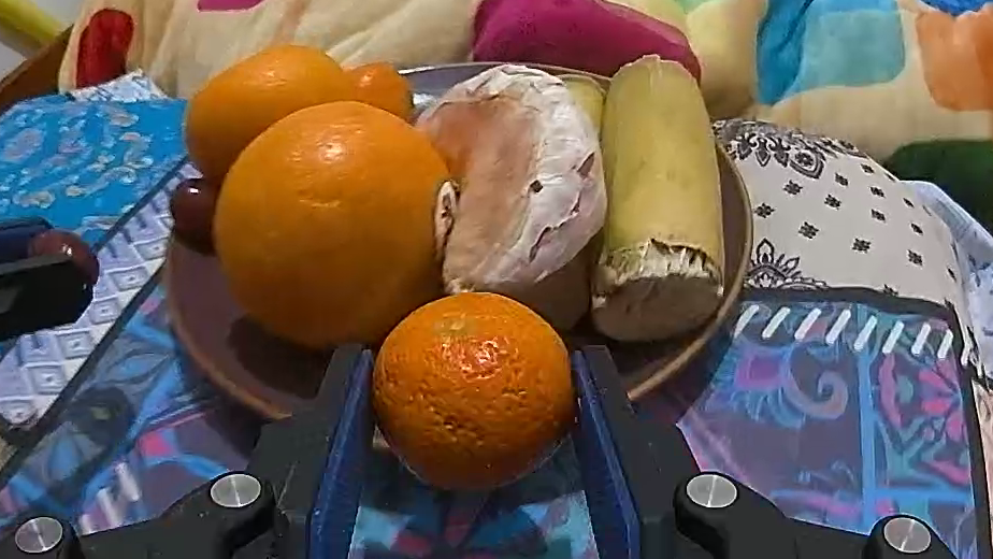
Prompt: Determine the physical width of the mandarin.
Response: roughly 35 mm

